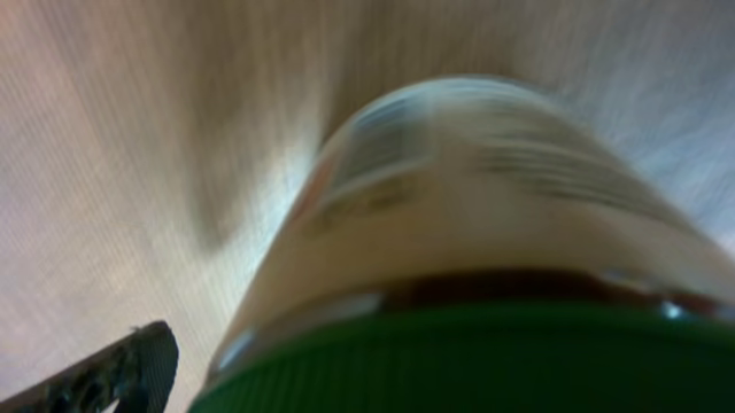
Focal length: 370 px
<question>how far away is the surface at <211, 333> from the surface at <148, 234>
[cm]</question>
<answer>About 4.8 centimetres.</answer>
<question>Tell me the distance from the viewpoint to the surface at <702, 209>. [cm]</question>
<answer>About 8.7 centimetres.</answer>
<question>Calculate the distance from the surface at <161, 135> to the surface at <20, 269>. [cm]</question>
<answer>About 9.2 centimetres.</answer>
<question>Please give distance of the surface at <254, 256> from the surface at <397, 31>. [cm]</question>
<answer>About 7.6 centimetres.</answer>
<question>Which one is deeper in the image, the surface at <161, 135> or the surface at <211, 333>?</question>
<answer>The surface at <211, 333>.</answer>
<question>Estimate how far from the lens the surface at <254, 256> is. [cm]</question>
<answer>About 11.4 centimetres.</answer>
